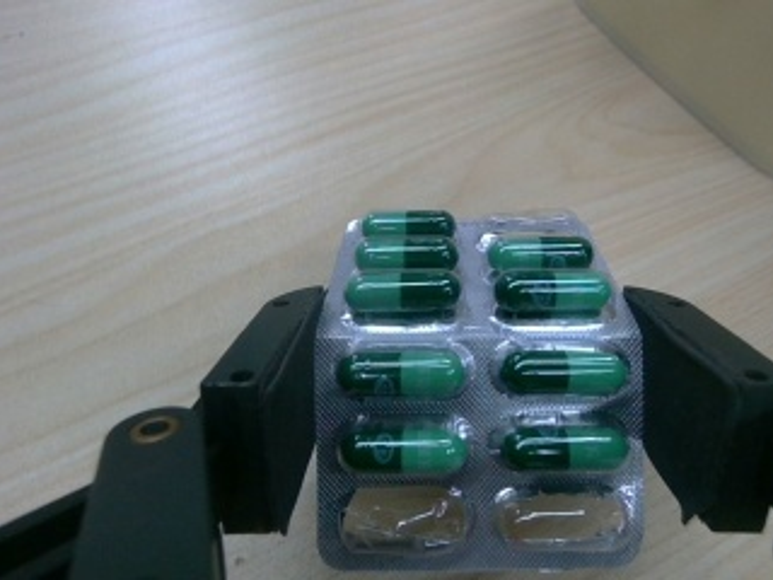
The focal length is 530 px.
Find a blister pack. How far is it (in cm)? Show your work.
Position in the image: (479, 453)
Endpoints: (317, 390), (641, 390)
Span in pixels = 641 - 317 = 324 px
Physical span ≈ 5.3 cm
Distance = focal length × physical span / span in pixels = 530 × 5.3 / 324 = 8.7 cm
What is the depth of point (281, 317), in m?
0.09
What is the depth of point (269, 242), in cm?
15.3
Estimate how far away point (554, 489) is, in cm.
8.1
